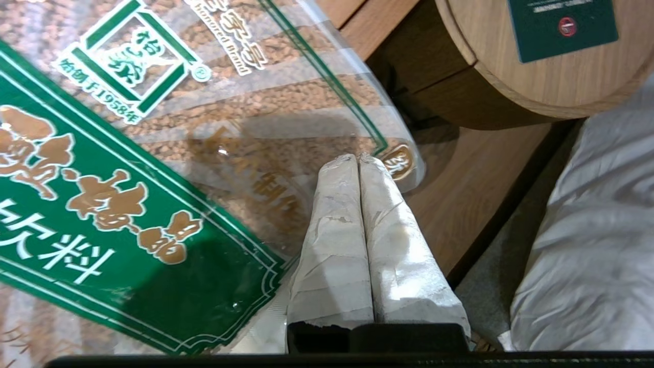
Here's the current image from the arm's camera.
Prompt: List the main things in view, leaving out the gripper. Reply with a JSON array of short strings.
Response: ["green and clear plastic packet", "round-edged wooden table", "dark green card or booklet", "white fabric"]

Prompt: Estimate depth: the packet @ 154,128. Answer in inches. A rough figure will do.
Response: 4 in

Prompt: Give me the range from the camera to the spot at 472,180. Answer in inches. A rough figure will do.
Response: 41 in

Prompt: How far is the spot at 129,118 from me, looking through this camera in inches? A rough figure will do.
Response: 4 in

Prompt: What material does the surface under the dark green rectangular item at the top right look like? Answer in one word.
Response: Wood

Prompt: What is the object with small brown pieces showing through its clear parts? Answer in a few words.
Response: A plastic packet

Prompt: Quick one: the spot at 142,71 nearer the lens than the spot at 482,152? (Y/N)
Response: Y

